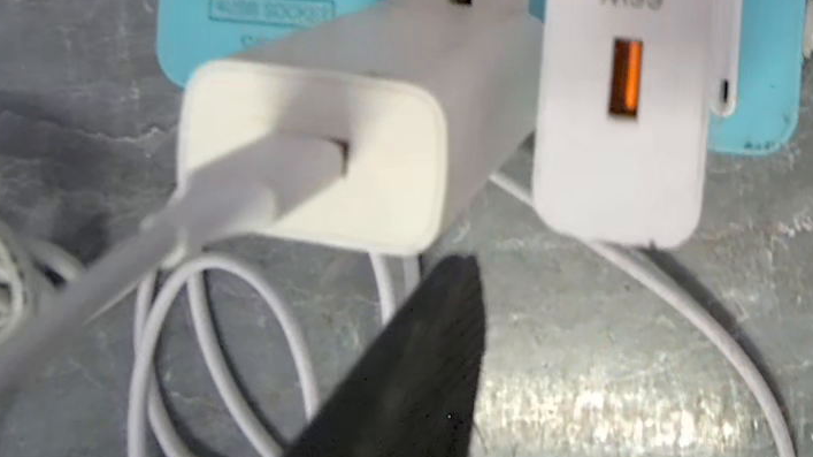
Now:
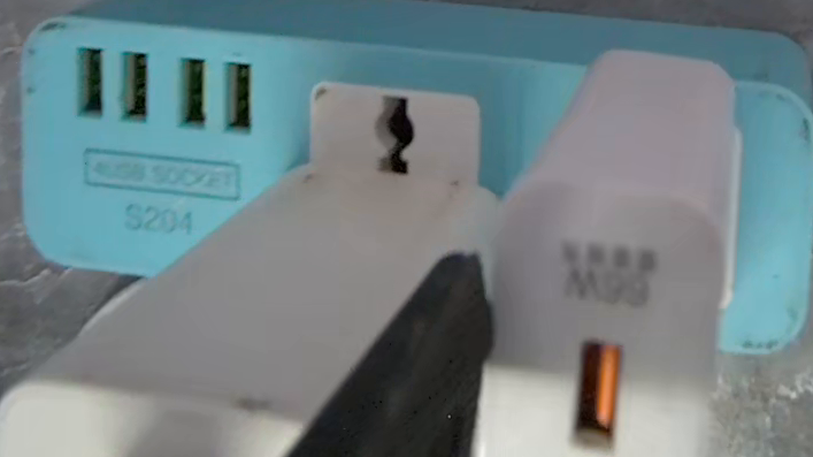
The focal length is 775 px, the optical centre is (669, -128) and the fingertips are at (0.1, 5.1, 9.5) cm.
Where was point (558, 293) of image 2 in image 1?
[596, 1]
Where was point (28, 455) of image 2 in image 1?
[205, 115]
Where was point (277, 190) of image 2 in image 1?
[367, 9]
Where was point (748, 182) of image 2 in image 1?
[747, 5]
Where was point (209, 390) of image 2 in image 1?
[345, 66]
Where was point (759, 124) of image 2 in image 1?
out of view
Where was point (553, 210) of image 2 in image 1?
out of view
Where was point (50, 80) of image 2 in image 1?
out of view
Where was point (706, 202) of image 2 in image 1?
out of view
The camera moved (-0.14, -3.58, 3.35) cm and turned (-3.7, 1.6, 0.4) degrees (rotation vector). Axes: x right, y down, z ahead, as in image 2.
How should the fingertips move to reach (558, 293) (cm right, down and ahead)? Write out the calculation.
Same point in image 1: (596, 1)
Lens distortion: small
Corrected for the turn = (596, 1) rotated by (3.7, -1.6, -0.4) degrees = (576, -49)
Shift in y = -49 - 293 = -342 px
Pixels from centre = -49 - (-128) = 79 px
Depth = (focal length * move down - pixels from centre * move ahead) / shift = (775 * (-3.58) - 79 * 3.35) / (-342) = (-2774.5 - 264.65) / (-342) = -3039.15 / (-342) = 8.9 cm
Right of the camera: about -1.3 cm
Down from the camera: about 4.5 cm
From the fingertips = (right, down, depth) - fingertips = (-1.3, 4.5, 8.9) - (0.1, 5.1, 9.5) = (-1.4, -0.6, -0.6) cm
Between the fingers? yes
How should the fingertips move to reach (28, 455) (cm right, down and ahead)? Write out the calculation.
Same point in image 1: (205, 115)
Lens distortion: small
Corrected for the turn = (205, 115) rotated by (3.7, -1.6, -0.4) degrees = (185, 68)
Shift in y = 68 - 455 = -387 px
Pixels from centre = 68 - (-128) = 196 px
Depth = (focal length * move down - pixels from centre * move ahead) / shift = (775 * (-3.58) - 196 * 3.35) / (-387) = (-2774.5 - 656.6) / (-387) = -3431.1 / (-387) = 8.9 cm
Right of the camera: about -7.4 cm
Down from the camera: about 6.2 cm
From the fingertips = (right, down, depth) - fingertips = (-7.4, 6.2, 8.9) - (0.1, 5.1, 9.5) = (-7.5, 1.1, -0.6) cm
Between the fingers? no
